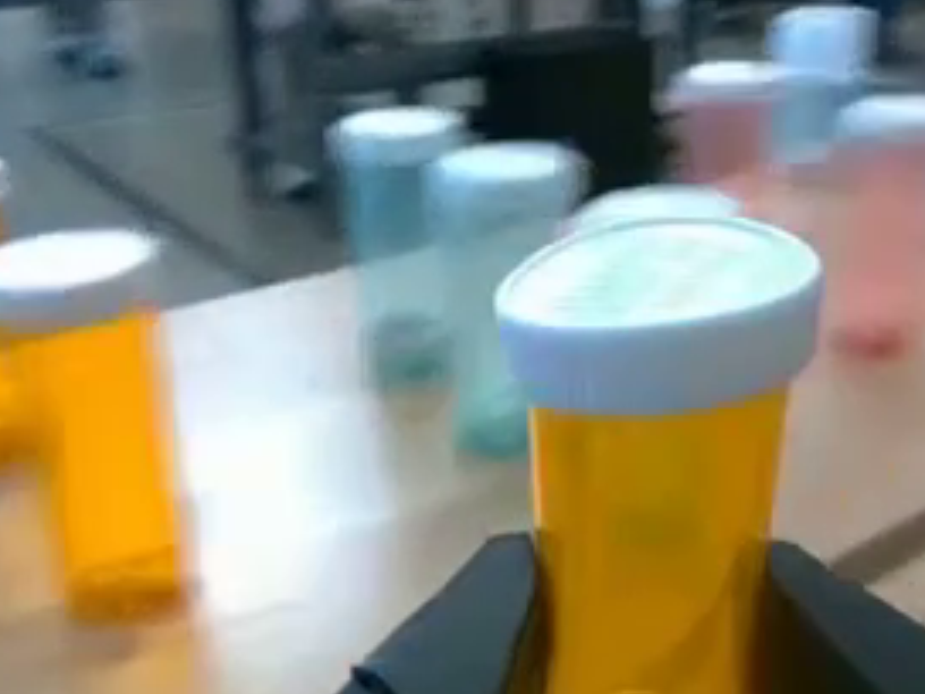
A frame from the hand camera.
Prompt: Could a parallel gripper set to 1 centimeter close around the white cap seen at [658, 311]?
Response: nope

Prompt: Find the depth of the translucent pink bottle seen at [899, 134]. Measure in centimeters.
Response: Around 25.9 centimeters.

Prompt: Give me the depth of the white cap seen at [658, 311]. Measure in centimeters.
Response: Around 8.4 centimeters.

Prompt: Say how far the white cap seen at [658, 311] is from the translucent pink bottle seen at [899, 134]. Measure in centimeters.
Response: approx 19.7 centimeters

